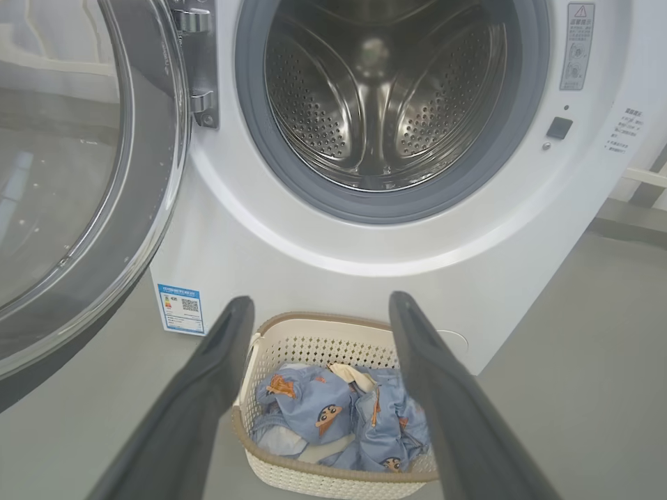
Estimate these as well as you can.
Tell me the distance between the spot at pixel (232, 75) and the light blue clothes at pixel (338, 418).
about 46.2 cm

I'd like the distance from the camera to the white washing machine at pixel (274, 229).
about 48.2 cm

Estimate the distance from the camera to the light blue clothes at pixel (338, 418).
about 50.2 cm

